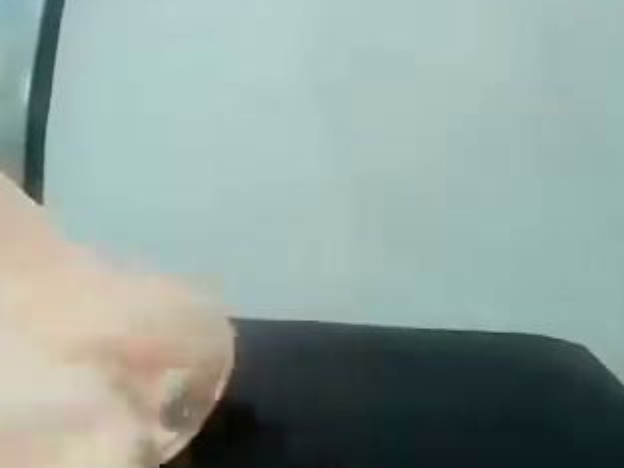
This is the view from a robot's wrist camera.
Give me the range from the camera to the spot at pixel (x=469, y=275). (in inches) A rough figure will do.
approx. 23 in
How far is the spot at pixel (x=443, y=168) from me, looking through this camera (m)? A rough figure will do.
approx. 0.59 m
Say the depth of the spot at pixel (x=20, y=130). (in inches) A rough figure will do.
approx. 41 in
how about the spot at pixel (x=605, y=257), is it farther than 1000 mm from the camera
no
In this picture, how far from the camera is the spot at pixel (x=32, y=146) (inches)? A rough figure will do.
approx. 41 in
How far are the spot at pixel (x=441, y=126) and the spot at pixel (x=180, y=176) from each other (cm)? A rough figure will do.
approx. 50 cm
